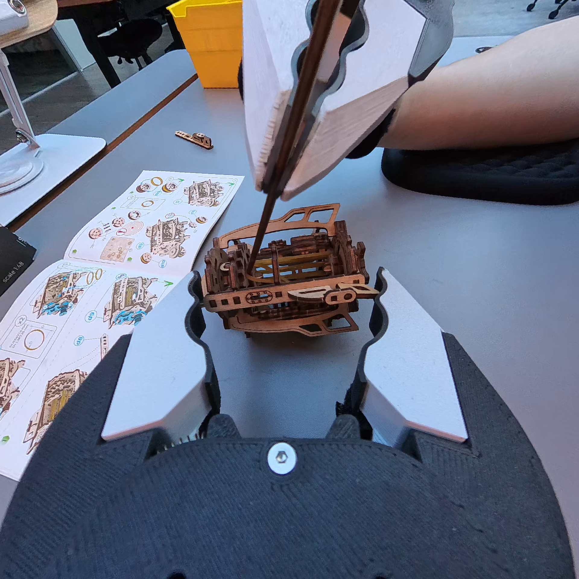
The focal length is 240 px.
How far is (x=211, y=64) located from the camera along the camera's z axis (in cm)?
41.4

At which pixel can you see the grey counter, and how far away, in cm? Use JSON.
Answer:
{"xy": [469, 282], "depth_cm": 18.6}

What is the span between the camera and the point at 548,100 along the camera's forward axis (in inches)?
8.13

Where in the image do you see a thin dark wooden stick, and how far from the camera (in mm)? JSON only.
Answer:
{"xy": [266, 219], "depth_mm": 93}

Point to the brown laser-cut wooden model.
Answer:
[282, 279]

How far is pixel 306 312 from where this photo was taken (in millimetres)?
138

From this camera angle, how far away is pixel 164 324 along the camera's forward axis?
90 millimetres

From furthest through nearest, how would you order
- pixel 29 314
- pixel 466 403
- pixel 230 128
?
pixel 230 128 > pixel 29 314 > pixel 466 403

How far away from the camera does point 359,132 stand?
0.262 feet

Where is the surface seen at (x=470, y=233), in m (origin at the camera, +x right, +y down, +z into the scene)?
(0.157, -0.048, 0.210)

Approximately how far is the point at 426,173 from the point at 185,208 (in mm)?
248

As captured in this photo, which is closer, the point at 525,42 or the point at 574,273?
the point at 574,273

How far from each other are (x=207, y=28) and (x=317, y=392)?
1.741ft

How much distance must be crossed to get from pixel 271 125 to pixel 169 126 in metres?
0.421

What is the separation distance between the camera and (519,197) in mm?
219

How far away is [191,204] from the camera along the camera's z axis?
0.878 ft

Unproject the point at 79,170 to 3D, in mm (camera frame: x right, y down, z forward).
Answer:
(-295, -168, 341)

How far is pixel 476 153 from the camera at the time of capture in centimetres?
24.0

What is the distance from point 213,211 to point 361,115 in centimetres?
20.6

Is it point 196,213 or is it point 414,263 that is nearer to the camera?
point 414,263
